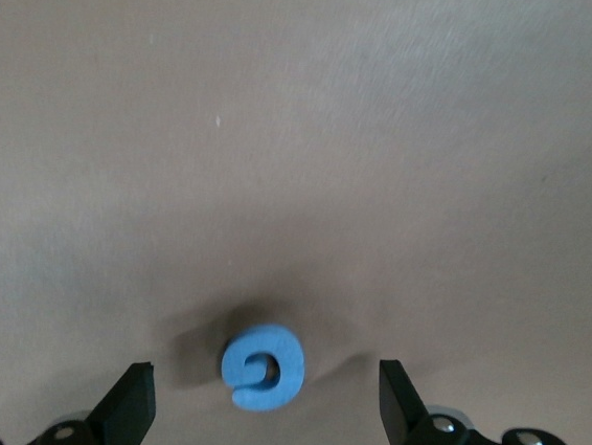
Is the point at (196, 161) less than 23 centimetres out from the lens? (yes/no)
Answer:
yes
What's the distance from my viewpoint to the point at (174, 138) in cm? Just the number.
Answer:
14.9
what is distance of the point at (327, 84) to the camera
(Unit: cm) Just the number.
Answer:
14.8
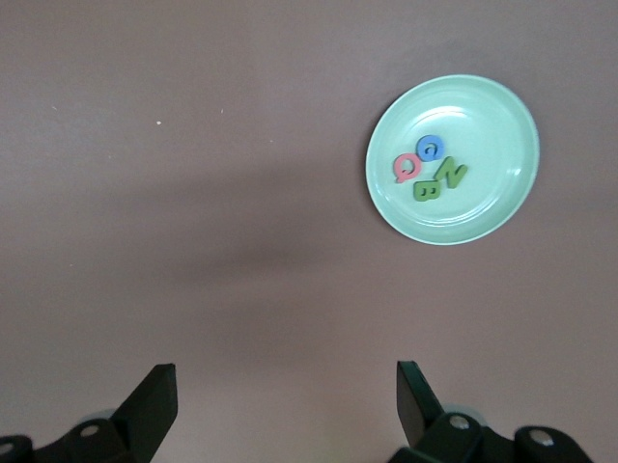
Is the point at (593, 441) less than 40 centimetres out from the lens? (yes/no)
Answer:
no
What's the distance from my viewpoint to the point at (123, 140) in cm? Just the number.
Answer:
47.5
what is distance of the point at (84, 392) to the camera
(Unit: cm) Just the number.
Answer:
59.6
